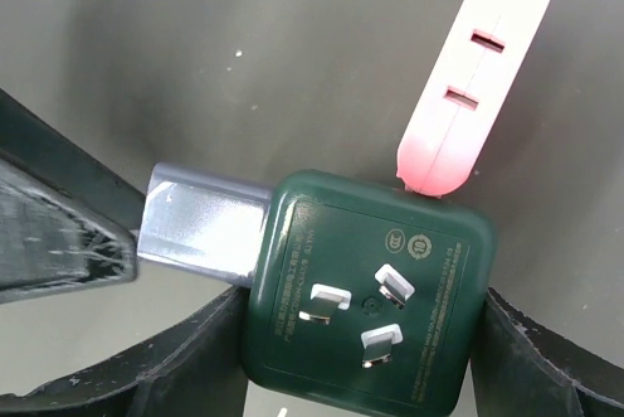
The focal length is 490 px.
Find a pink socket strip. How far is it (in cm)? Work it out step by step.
Location: (505, 4)
Opposite edges: (437, 62), (506, 94)
Span in pixels = sqrt((506 - 437)^2 + (94 - 62)^2) = 76 px
Actual span: about 1.7 cm
Distance = focal length * actual span / span in pixels = 490 * 1.7 / 76 = 11.0 cm
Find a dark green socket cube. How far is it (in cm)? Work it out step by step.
Location: (334, 229)
Opposite edges: (257, 272), (476, 325)
Span in pixels = sqrt((476 - 257)^2 + (325 - 272)^2) = 225 px
Actual span: about 5.5 cm
Distance = focal length * actual span / span in pixels = 490 * 5.5 / 225 = 12.0 cm
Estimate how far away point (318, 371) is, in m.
0.121
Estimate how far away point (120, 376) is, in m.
0.079
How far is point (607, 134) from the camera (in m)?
0.158
